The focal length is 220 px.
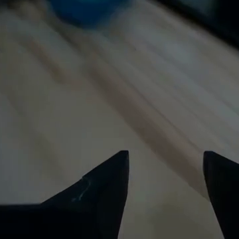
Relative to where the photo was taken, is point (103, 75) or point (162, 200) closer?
point (162, 200)

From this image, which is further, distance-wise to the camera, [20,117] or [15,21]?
[15,21]

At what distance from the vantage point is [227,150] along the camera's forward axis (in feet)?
0.949

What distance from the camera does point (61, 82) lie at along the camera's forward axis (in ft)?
1.297

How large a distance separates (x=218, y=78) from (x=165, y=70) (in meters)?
0.097

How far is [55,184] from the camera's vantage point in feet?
0.945

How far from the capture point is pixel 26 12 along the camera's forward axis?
0.536 m

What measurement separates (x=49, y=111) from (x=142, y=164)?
17.2 centimetres

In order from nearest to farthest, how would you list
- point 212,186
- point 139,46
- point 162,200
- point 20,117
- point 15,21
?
point 212,186, point 162,200, point 20,117, point 139,46, point 15,21

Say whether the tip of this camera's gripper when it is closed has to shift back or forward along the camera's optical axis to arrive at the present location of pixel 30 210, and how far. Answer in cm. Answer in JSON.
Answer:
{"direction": "back", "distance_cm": 7.0}

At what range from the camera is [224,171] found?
7.7cm

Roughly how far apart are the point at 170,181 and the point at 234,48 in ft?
1.038

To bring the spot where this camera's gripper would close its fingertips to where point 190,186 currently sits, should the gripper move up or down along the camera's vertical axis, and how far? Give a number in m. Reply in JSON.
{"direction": "down", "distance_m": 0.067}

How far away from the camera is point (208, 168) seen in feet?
0.306

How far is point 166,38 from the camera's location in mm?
448

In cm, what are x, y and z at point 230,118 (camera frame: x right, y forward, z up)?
(17.4, 32.0, 0.2)

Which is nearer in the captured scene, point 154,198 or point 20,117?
point 154,198

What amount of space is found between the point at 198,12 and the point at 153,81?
0.756ft

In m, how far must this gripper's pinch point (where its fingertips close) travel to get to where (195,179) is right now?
0.190

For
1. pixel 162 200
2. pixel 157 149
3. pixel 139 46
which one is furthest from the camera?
pixel 139 46

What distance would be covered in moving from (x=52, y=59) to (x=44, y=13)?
0.173m

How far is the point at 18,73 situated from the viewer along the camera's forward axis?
41.6 cm

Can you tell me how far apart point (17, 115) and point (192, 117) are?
27.5 cm

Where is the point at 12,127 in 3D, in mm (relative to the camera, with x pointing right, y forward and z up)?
(-160, 347, -13)

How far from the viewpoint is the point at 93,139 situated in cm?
32.1

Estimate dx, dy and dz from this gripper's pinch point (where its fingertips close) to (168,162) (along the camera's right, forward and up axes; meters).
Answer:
(0.042, 0.182, -0.039)

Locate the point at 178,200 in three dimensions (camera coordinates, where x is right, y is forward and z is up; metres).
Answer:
(0.073, 0.258, -0.101)
